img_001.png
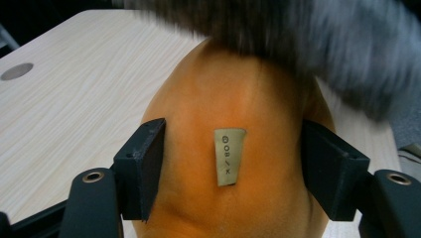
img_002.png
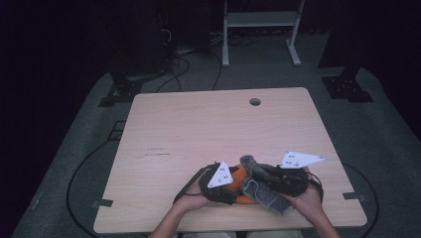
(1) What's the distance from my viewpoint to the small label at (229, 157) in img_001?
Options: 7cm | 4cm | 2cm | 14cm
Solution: 7cm
